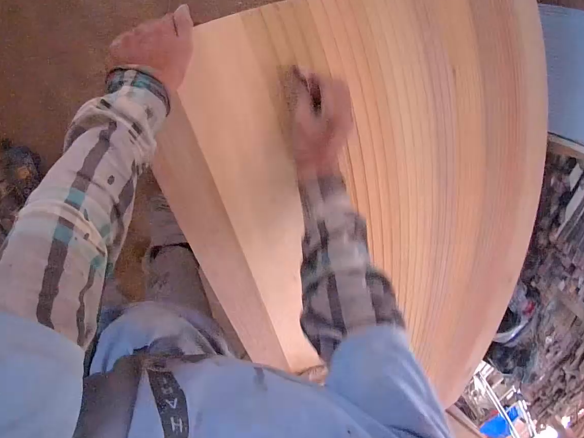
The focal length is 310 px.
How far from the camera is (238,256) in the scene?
0.48m

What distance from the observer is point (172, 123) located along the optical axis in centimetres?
34.9

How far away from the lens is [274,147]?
41.7 centimetres

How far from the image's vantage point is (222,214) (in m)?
0.43

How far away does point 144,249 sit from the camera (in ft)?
2.54

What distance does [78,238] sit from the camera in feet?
0.58

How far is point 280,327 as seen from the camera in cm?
59.3

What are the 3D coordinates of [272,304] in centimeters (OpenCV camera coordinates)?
(-3.2, 15.5, 55.5)

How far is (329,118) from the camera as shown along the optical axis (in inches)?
14.39

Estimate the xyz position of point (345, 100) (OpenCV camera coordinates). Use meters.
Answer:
(0.071, -0.144, 0.367)

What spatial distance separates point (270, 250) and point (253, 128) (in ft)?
0.65

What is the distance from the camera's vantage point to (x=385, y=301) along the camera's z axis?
36.6 centimetres

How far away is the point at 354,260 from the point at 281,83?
9.36 inches

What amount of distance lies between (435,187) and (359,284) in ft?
1.09

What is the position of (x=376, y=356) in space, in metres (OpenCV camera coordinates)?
(0.100, 0.148, 0.315)
